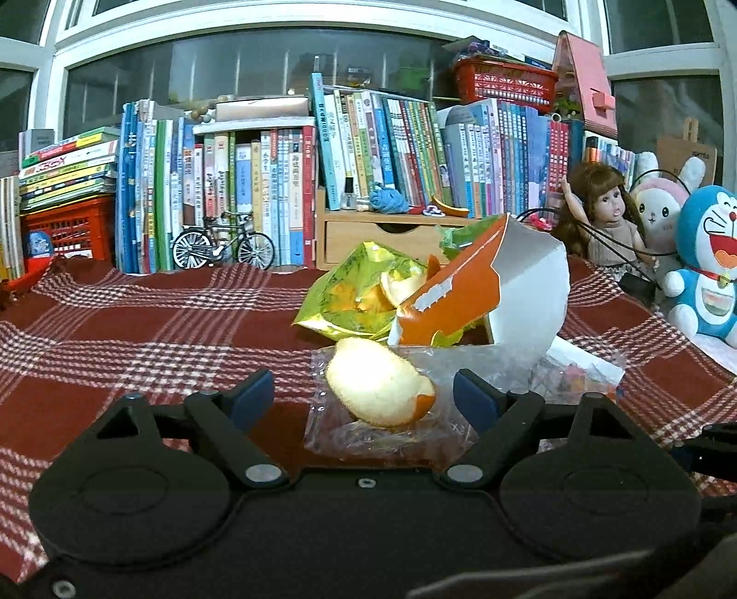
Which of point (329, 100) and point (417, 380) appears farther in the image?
point (329, 100)

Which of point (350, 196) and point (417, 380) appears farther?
point (350, 196)

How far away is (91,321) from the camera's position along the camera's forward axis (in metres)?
0.294

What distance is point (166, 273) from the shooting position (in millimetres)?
450

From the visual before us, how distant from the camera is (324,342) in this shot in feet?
1.000

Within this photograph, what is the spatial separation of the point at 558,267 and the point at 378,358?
6.00 inches

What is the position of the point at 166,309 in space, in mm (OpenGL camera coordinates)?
(-229, -22, -346)

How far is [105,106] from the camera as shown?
61.0 centimetres

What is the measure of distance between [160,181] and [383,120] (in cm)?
39.4

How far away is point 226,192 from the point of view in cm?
51.8

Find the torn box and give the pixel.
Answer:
[502, 295]

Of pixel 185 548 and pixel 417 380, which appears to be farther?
pixel 417 380

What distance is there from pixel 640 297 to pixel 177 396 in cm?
60.1

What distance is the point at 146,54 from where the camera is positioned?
22.12 inches

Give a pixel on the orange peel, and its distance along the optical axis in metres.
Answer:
[379,385], 0.165 metres

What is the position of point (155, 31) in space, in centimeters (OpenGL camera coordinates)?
(-48.0, 58.8, -49.9)

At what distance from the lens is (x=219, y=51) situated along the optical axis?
1.997 feet

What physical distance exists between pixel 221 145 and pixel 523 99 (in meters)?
0.558

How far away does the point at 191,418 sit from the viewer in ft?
0.262

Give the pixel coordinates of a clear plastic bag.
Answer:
(392, 438)
